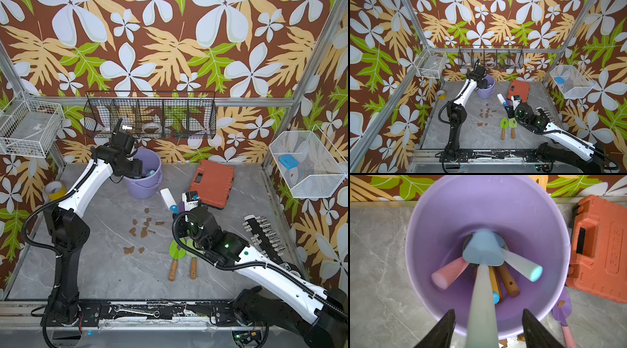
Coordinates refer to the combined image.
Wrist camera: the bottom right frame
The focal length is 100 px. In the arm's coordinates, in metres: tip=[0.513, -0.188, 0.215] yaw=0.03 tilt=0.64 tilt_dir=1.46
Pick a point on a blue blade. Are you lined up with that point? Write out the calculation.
Blue blade: at (482, 251)
Going straight down, the gripper lands at: (481, 289)
Error right in the picture ≈ -0.003 m
Error up in the picture ≈ 0.074 m
Picture right, in the arm's axes = (cos(yaw), sin(yaw)) = (cos(0.03), sin(0.03)) = (1.000, 0.030)
Picture up, in the arm's axes = (-sin(yaw), cos(yaw)) = (-0.030, 1.000)
Move = error right · picture right + error up · picture up = -0.003 · (1.000, 0.030) + 0.074 · (-0.030, 1.000) = (-0.005, 0.074) m
Target = tip + move = (0.513, -0.188) + (-0.005, 0.074) = (0.508, -0.114) m
Distance to move = √((-0.005)² + 0.074²) = 0.074 m
Lined up (within 0.02 m)? 0.074 ≥ 0.02, so no
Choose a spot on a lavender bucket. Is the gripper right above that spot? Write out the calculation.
Lavender bucket: at (433, 219)
Going straight down, the gripper lands at: (481, 289)
Error right in the picture ≈ -0.072 m
Error up in the picture ≈ 0.109 m
Picture right, in the arm's axes = (cos(yaw), sin(yaw)) = (cos(0.03), sin(0.03)) = (1.000, 0.030)
Picture up, in the arm's axes = (-sin(yaw), cos(yaw)) = (-0.030, 1.000)
Move = error right · picture right + error up · picture up = -0.072 · (1.000, 0.030) + 0.109 · (-0.030, 1.000) = (-0.075, 0.107) m
Target = tip + move = (0.513, -0.188) + (-0.075, 0.107) = (0.438, -0.081) m
Distance to move = √((-0.075)² + 0.107²) = 0.131 m
Lined up (within 0.02 m)? 0.131 ≥ 0.02, so no
